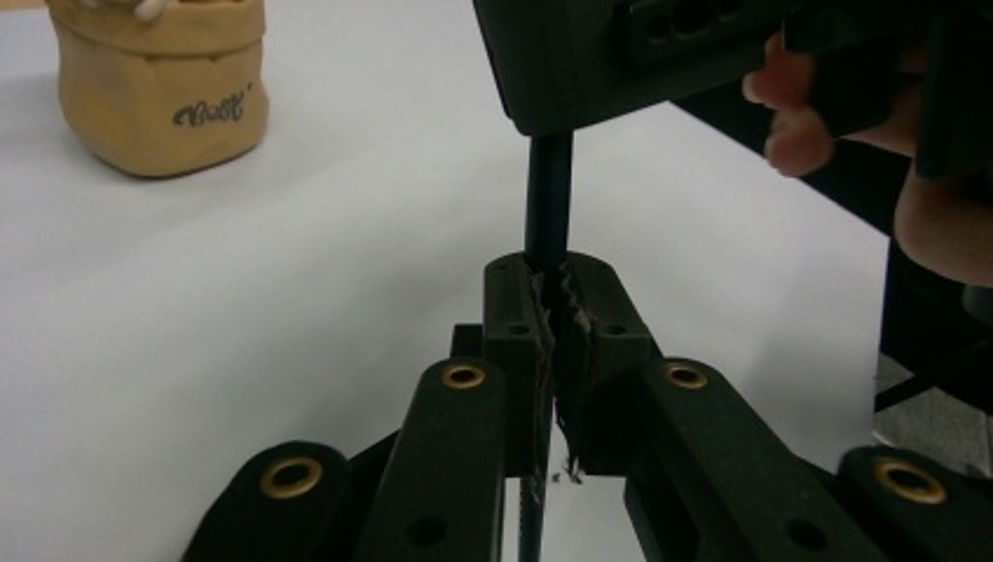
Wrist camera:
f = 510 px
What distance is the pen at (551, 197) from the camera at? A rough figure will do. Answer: 8 centimeters
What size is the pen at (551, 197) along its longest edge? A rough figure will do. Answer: 2 centimeters
